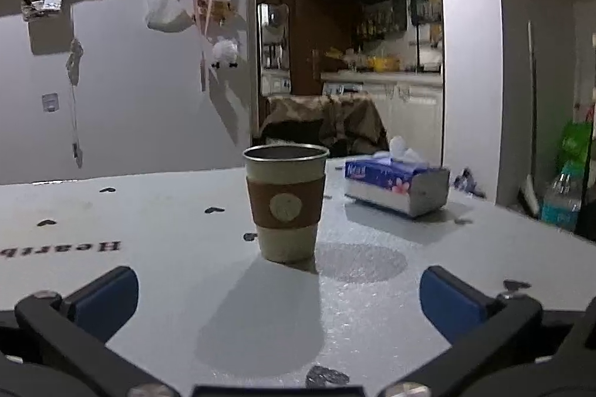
Operator: If the cup stays put, which way does the tissue pack go to reach it, right or left?
Options: left | right
Robot: left
Operator: With fingers that open to 3.6 cm, is the cup too wide for the gripper to close around it?
Options: Yes | No
Robot: Yes
Operator: Is a gripper opening of 8 cm wide enough to fit around the tissue pack?
Options: No | Yes
Robot: Yes
